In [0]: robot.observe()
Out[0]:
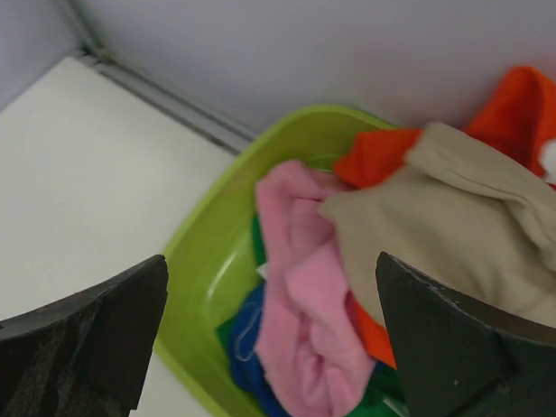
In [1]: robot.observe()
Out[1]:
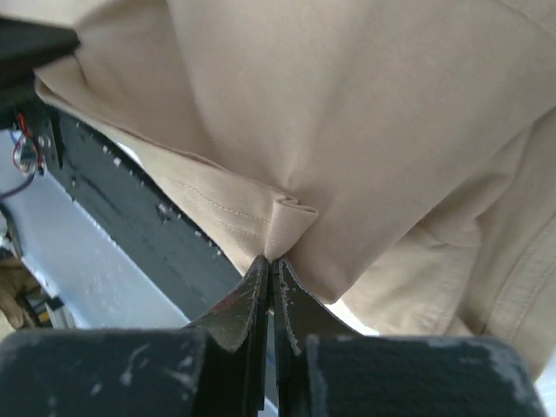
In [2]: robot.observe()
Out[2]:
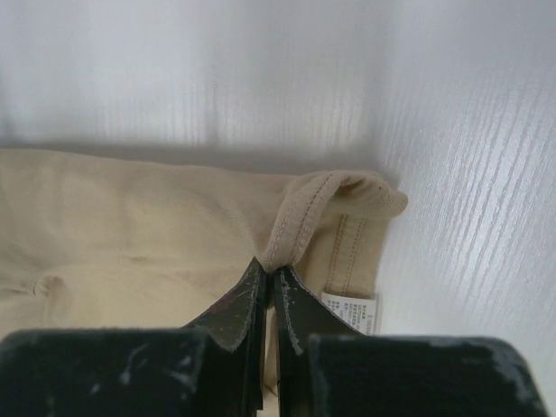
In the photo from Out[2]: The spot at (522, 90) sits 143 mm from the camera.
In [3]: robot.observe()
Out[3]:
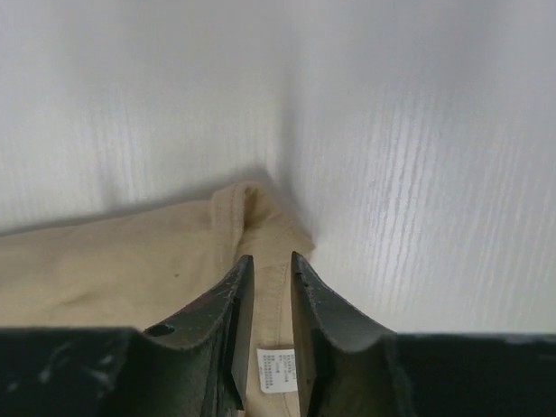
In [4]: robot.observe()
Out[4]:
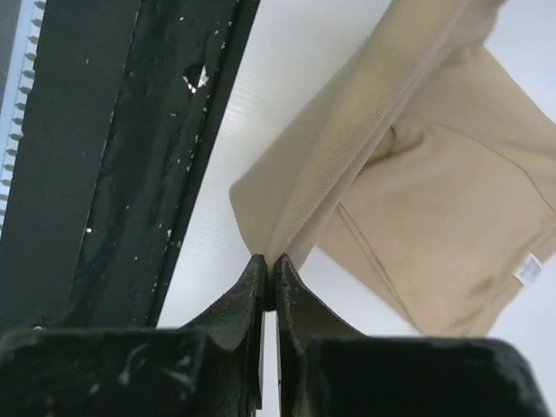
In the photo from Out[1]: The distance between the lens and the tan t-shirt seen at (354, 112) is 142 mm.
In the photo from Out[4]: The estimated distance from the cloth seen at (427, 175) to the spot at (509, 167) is 88 mm.
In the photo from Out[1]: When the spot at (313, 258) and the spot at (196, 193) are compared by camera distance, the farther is the spot at (196, 193).
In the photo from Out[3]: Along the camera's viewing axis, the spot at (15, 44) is 173 mm out.
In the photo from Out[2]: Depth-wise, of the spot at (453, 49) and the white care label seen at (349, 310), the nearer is the spot at (453, 49).
